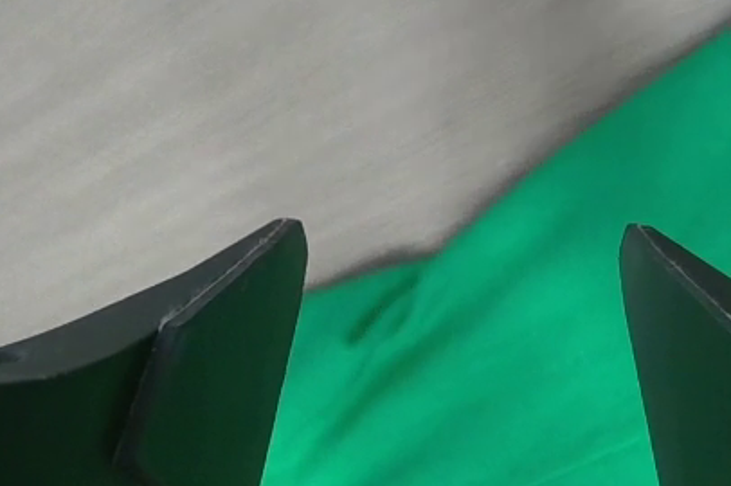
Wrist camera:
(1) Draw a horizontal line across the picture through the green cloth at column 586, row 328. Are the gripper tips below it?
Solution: no
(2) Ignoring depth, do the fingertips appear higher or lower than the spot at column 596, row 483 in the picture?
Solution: higher
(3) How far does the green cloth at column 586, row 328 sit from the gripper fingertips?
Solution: 108mm
